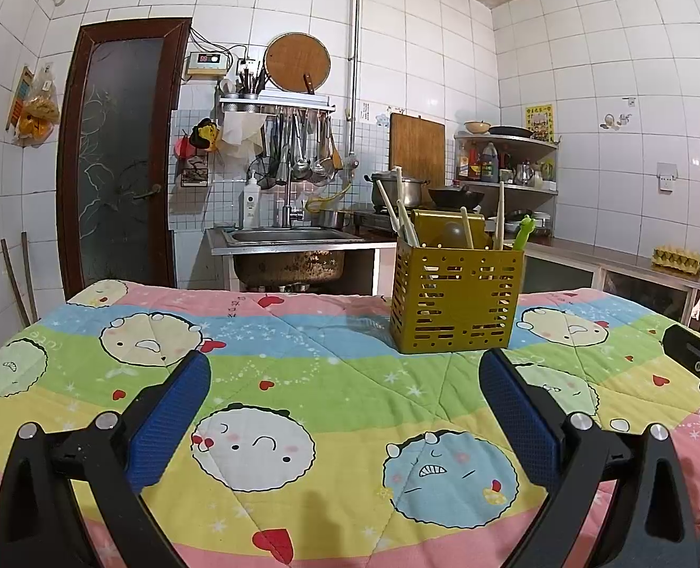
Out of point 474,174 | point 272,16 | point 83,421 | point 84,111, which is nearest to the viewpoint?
point 83,421

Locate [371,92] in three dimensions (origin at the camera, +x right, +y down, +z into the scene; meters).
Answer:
(0.129, -1.109, 1.669)

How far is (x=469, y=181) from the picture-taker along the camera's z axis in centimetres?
200.1

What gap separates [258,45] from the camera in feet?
4.338

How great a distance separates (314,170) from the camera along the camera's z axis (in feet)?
5.138

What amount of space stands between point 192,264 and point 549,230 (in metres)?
2.200

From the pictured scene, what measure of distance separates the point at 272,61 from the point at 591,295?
168.5 centimetres

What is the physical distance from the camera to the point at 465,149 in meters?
2.022

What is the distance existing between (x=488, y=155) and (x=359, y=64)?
1.037 metres

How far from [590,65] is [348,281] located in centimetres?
214.8

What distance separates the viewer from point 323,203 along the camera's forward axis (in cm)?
167.1

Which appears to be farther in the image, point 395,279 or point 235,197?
point 235,197

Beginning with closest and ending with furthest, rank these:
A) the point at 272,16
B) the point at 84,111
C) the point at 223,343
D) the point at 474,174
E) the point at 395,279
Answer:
1. the point at 223,343
2. the point at 395,279
3. the point at 84,111
4. the point at 272,16
5. the point at 474,174

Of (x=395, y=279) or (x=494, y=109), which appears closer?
(x=395, y=279)

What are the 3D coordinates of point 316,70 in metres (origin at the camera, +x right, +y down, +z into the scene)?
(-0.175, -1.141, 1.479)

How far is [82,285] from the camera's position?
1274mm

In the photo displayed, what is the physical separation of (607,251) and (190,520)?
2.082 meters

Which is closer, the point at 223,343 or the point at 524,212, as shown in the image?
the point at 223,343

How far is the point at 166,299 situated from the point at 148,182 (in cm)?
119.8

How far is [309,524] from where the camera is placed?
0.153 meters

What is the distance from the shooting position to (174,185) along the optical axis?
4.469 feet

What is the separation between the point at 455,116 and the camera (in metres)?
1.984

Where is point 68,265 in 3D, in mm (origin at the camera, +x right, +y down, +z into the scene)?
(-1427, -63, 1207)
